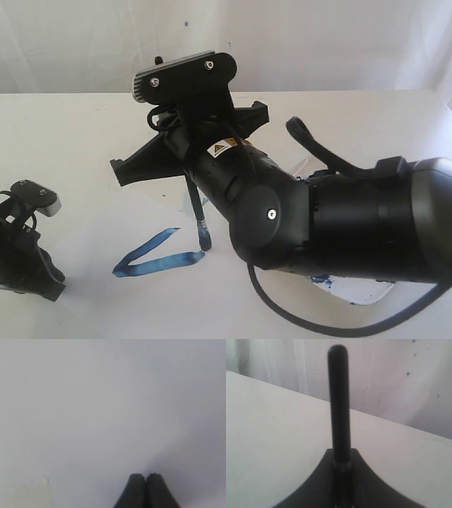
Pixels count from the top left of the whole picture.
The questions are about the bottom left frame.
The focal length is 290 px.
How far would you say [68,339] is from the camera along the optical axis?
125mm

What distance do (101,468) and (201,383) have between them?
0.057 metres

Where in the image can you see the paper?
[130, 377]

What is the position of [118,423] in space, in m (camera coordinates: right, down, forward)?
(0.002, 0.000, 0.126)

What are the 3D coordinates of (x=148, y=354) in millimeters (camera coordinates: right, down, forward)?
(15, -30, 126)

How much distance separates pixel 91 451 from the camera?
12.7 centimetres

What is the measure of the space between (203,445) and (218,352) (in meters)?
0.042

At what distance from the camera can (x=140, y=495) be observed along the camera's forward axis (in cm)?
9.6

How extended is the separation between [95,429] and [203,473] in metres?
0.051

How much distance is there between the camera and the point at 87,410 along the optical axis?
0.126m

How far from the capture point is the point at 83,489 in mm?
127

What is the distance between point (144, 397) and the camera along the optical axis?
0.415ft

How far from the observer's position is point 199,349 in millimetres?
126

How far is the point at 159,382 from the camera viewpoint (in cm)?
12.6

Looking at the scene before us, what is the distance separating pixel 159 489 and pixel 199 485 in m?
0.037
